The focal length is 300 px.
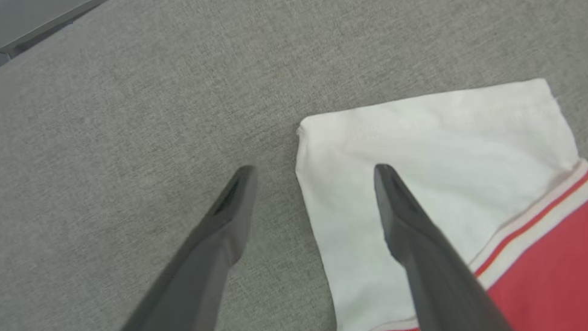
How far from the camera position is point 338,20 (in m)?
0.13

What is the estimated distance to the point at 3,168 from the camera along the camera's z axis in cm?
13.9

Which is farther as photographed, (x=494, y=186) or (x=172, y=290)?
(x=494, y=186)

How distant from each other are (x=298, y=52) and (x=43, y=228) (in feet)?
0.47

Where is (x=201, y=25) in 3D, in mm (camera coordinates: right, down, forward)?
(-42, -63, 132)

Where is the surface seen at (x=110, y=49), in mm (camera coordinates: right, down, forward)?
(-84, -53, 134)

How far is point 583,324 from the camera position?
13.9cm

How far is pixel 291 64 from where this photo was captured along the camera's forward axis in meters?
0.13

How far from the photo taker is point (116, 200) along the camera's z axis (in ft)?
0.45

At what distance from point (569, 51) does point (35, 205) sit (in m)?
0.26

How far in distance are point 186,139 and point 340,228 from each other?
0.08m

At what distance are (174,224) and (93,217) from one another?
0.126 ft

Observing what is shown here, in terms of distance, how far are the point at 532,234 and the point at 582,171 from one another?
38 millimetres

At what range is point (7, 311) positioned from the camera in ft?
0.47

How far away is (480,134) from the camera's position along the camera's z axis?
0.13 m

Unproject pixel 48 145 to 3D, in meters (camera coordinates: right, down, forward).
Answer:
(-0.114, -0.009, 0.137)

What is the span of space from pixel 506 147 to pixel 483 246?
1.85 inches

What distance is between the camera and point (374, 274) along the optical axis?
0.14 meters

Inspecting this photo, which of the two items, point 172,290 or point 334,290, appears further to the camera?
point 334,290

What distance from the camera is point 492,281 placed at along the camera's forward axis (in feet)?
0.45
